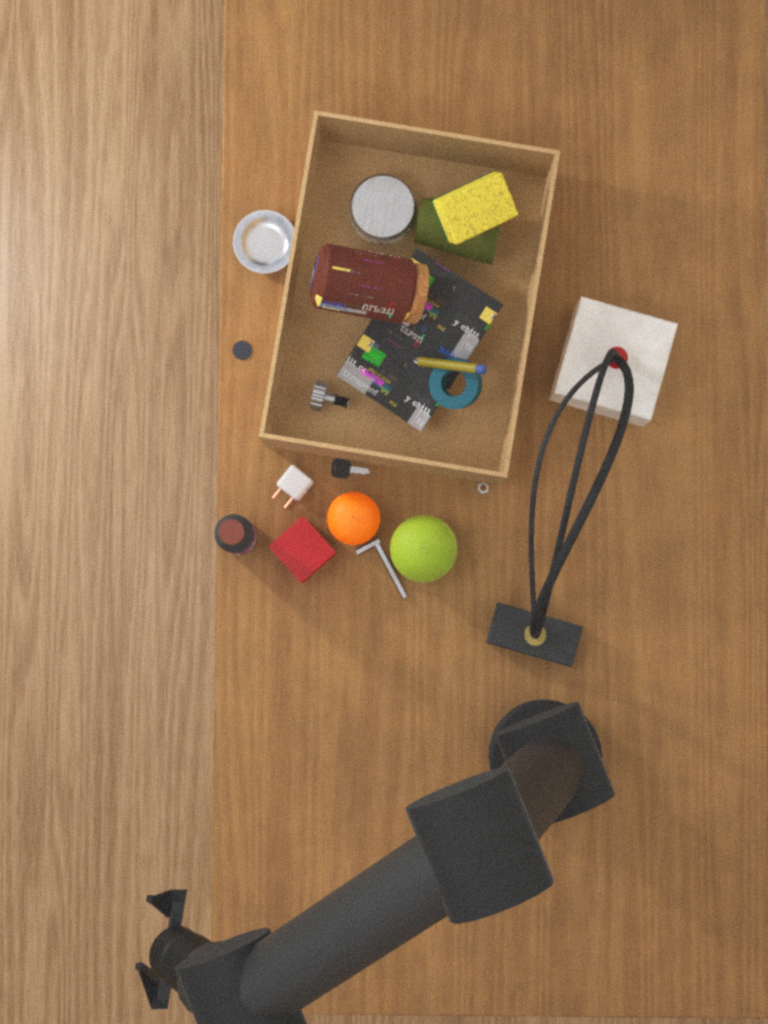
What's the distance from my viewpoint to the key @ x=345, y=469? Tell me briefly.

2.33m.

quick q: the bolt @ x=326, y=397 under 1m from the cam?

No

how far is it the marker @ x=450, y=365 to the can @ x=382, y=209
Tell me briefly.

roughly 0.23m

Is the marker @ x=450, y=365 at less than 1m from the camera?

No

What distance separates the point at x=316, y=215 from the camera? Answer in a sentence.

I'd say 2.35m.

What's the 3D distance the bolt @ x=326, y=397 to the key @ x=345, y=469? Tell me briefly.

About 0.09m apart.

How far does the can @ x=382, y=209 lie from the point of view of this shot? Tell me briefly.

Close to 2.31m.

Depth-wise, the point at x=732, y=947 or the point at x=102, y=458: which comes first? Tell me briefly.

the point at x=732, y=947

